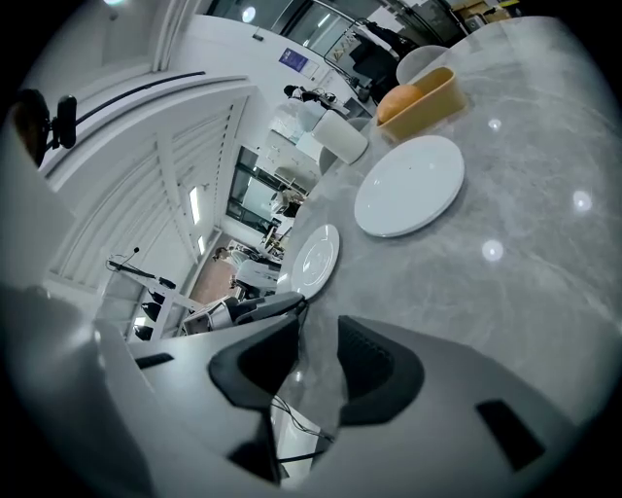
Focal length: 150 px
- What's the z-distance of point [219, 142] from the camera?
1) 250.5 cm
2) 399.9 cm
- 1
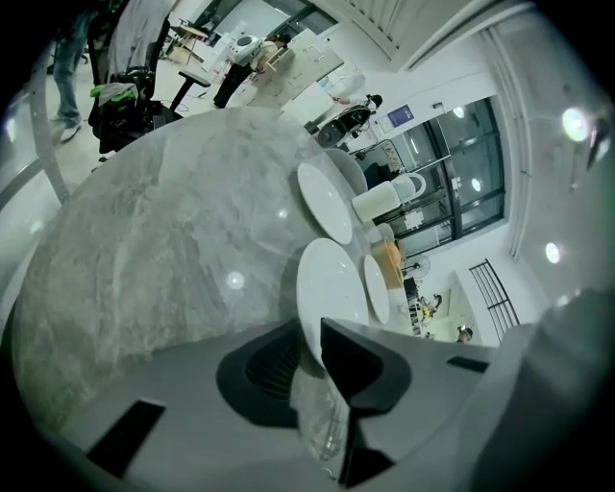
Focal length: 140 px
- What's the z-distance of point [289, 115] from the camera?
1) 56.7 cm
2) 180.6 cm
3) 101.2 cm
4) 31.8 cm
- 4
